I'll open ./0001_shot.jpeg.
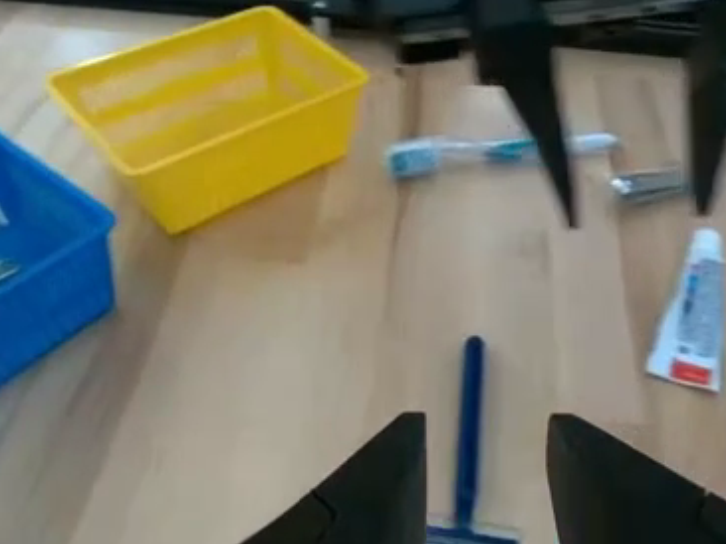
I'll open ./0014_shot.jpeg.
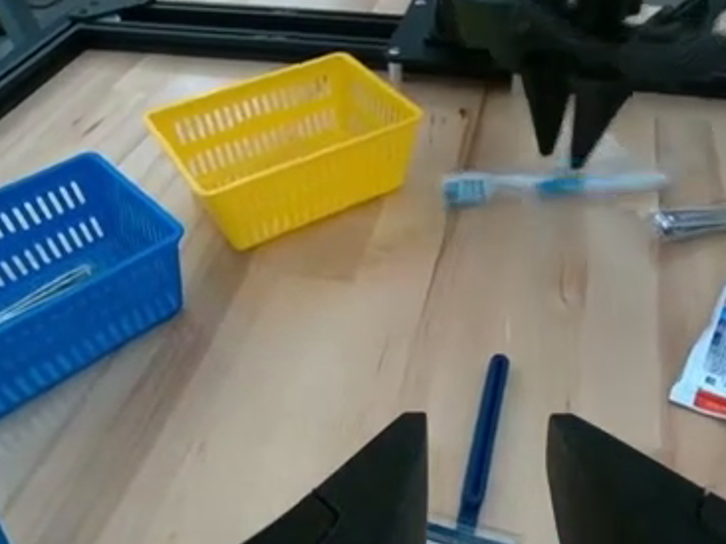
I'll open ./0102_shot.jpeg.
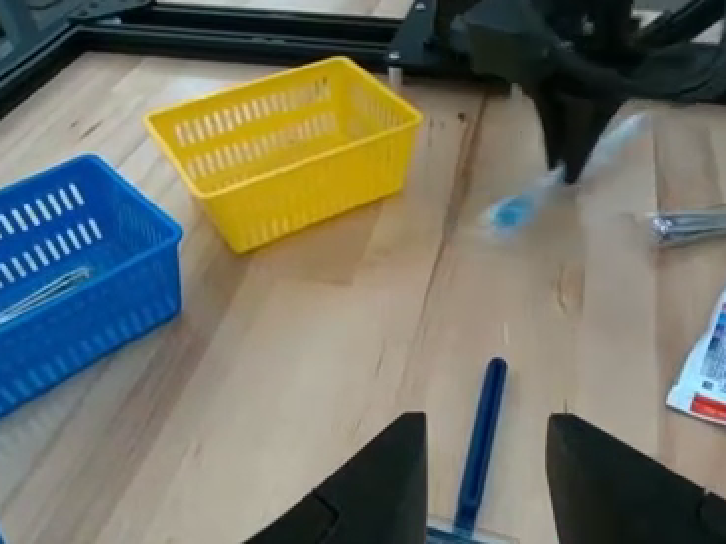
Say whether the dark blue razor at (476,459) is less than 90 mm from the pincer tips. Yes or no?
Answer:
No.
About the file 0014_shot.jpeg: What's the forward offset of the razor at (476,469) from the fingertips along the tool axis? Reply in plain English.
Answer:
Ignoring sideways offset, the razor at (476,469) is ahead of the fingertips along the gripper's axis by 162 mm.
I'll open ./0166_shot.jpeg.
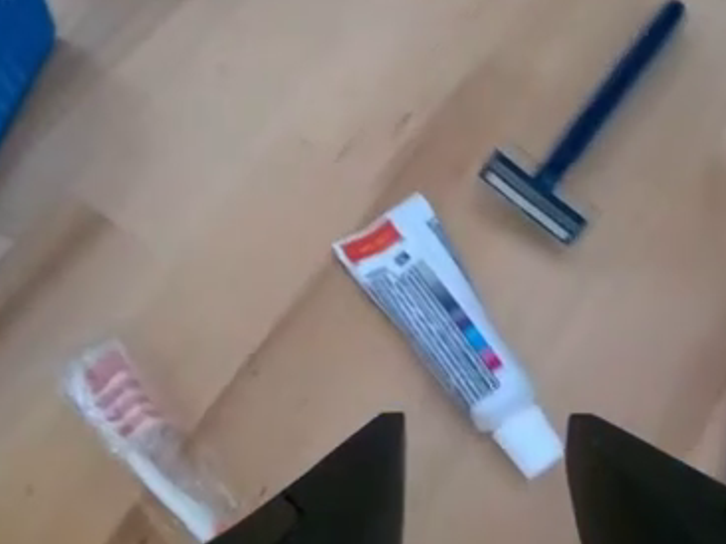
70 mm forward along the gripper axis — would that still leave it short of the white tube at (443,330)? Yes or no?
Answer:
Yes.
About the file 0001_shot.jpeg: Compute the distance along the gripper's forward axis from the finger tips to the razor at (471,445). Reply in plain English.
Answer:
In the gripper's forward direction, the gap from the tips to the razor at (471,445) measures 158 mm.
